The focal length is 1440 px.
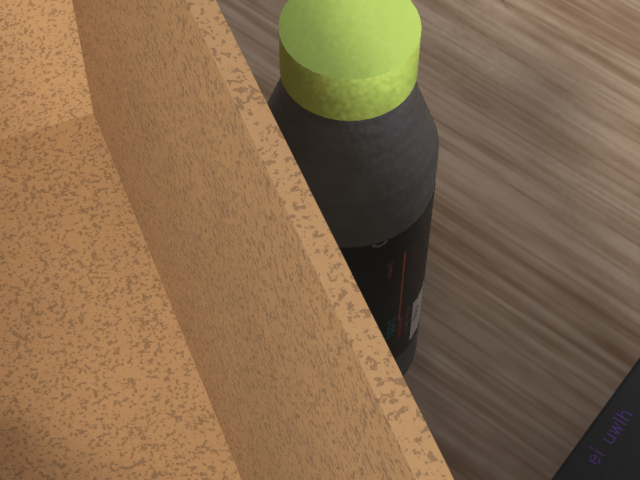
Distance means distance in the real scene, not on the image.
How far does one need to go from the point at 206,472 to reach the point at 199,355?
0.100 feet

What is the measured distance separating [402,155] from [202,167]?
55 mm

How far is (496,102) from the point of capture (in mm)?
453

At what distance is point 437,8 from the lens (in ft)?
1.56

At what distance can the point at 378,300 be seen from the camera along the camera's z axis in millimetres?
351

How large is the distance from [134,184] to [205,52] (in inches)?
6.44

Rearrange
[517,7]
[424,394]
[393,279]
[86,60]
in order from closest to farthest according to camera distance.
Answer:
1. [393,279]
2. [424,394]
3. [86,60]
4. [517,7]

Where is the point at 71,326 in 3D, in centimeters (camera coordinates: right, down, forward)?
(-6.9, 2.4, 40.1)

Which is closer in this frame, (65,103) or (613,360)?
(613,360)

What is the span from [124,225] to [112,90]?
5.4 cm

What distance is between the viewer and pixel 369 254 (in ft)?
1.09

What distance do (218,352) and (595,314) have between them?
4.82 inches

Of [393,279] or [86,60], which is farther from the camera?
[86,60]

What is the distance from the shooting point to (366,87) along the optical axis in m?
0.29

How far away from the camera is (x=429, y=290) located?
41.2 centimetres

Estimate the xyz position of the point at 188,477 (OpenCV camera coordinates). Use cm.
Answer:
(-3.4, 6.2, 37.4)

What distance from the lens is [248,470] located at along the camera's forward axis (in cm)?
35.5

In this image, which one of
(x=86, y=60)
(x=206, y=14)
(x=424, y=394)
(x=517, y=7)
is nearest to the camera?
(x=206, y=14)

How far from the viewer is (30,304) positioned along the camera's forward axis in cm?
40.5

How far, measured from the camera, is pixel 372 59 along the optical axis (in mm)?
296

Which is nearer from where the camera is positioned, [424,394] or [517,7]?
[424,394]

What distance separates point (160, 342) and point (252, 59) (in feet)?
0.36

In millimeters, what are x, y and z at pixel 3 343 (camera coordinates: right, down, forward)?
(-88, 29, 398)
